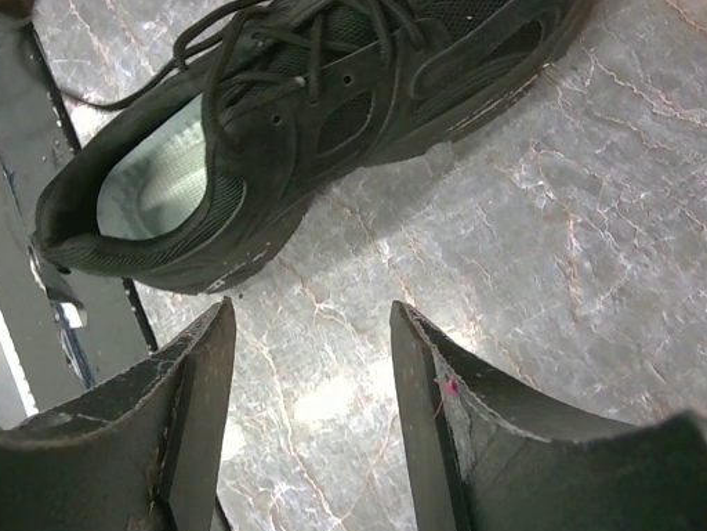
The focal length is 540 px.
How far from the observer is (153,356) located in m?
0.105

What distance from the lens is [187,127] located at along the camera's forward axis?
0.773 feet

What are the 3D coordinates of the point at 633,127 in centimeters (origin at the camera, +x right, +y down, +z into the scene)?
(12.7, -6.3, 24.9)

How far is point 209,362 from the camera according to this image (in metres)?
0.111

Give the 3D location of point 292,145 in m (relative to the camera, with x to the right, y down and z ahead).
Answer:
(-0.023, -0.045, 0.200)

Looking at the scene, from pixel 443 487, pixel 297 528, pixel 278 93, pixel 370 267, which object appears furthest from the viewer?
pixel 297 528

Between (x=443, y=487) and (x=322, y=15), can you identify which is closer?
(x=443, y=487)

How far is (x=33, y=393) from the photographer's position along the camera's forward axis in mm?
380

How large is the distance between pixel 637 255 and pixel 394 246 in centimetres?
11.4

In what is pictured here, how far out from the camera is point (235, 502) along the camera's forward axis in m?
0.337

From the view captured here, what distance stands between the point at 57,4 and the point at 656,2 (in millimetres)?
361

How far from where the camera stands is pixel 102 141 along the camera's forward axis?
0.755ft

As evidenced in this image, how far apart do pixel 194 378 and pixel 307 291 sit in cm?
21.2

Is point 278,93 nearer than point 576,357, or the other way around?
point 278,93

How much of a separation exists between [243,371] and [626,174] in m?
0.231

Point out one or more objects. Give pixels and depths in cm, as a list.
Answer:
- shoe [336,76]: 19.4 cm

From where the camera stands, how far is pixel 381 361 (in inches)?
11.74

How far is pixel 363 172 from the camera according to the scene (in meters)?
0.291
